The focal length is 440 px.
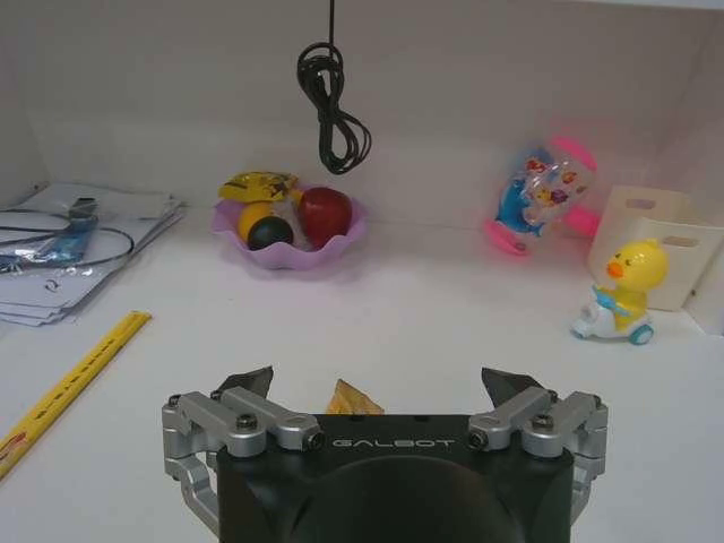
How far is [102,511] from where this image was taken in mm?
314

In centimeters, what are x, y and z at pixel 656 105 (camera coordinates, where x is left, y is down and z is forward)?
(-42.3, -23.9, 62.1)

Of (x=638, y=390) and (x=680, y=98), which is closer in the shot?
(x=638, y=390)

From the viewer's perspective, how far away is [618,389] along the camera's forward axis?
450 mm

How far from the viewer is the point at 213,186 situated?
28.76 inches

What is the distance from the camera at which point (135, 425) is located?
376mm

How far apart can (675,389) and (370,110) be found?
516mm

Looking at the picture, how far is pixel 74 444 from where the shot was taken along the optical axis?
35.7cm

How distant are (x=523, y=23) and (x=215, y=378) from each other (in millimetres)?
580

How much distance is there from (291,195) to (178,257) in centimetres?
18.1

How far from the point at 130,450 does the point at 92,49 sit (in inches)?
22.60

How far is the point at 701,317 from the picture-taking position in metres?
0.547

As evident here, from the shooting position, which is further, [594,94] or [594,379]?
[594,94]

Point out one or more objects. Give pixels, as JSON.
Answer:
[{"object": "wedge", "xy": [352, 398]}]

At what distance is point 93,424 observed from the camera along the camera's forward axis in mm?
374

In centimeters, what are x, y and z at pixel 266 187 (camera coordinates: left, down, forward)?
(12.8, -12.3, 62.4)

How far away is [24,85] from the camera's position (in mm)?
660

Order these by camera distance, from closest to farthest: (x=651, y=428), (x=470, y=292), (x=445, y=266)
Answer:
(x=651, y=428) < (x=470, y=292) < (x=445, y=266)
